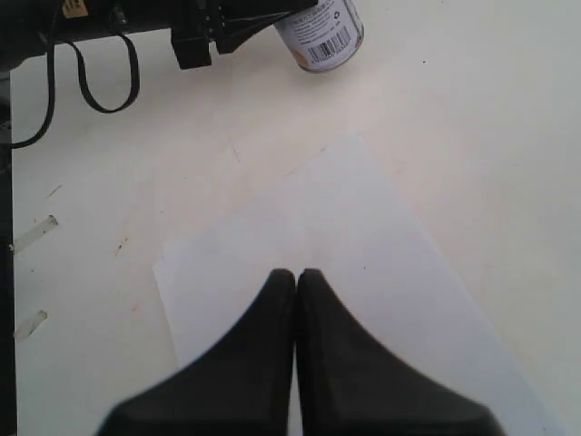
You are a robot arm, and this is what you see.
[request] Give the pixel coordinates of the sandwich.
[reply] Not in view
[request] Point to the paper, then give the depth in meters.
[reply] (363, 228), 0.364 m
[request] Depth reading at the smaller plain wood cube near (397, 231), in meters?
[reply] Not found
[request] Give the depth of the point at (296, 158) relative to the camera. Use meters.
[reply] 0.425 m
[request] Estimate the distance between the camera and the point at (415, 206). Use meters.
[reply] 0.357 m
